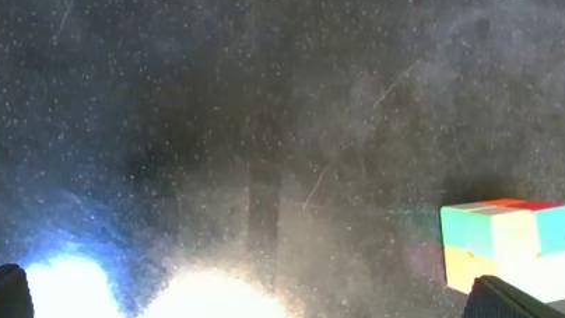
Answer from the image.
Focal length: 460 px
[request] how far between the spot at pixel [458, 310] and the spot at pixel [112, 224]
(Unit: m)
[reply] 0.220 metres
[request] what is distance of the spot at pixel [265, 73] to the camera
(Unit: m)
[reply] 0.274 metres
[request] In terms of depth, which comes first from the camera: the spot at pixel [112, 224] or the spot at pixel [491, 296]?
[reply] the spot at pixel [491, 296]
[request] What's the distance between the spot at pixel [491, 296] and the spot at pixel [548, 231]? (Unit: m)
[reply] 0.201 metres
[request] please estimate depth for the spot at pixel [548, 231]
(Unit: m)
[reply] 0.264 metres
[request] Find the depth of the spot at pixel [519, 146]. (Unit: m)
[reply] 0.321 metres
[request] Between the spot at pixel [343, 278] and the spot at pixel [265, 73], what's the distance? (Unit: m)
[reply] 0.132 metres
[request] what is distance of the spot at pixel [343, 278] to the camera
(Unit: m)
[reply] 0.283 metres
